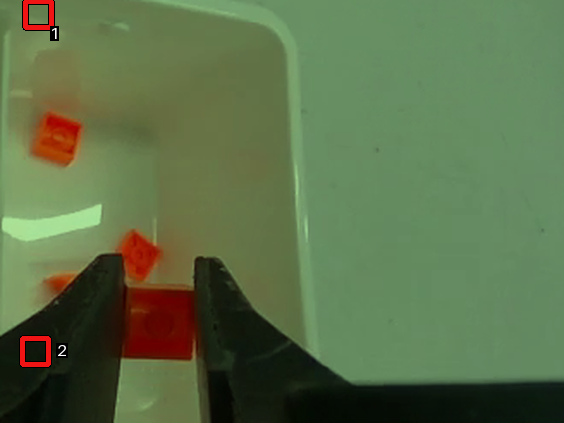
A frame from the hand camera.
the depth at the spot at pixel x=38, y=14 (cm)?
19.4

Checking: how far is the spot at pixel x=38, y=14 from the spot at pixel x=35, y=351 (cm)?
13.8

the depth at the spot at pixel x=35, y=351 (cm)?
8.8

